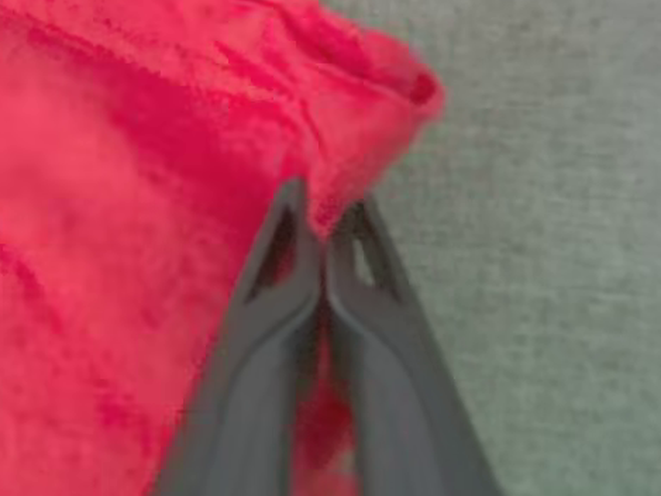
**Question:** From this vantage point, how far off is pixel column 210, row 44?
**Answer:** 12.2 centimetres

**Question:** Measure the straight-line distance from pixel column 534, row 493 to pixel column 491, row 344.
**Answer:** 2.6 centimetres

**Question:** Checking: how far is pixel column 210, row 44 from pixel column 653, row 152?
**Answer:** 8.1 centimetres

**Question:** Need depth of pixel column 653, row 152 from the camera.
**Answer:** 11.9 centimetres

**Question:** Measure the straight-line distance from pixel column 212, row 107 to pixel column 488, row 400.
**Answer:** 7.1 centimetres

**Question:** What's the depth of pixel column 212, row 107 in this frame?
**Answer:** 12.3 centimetres

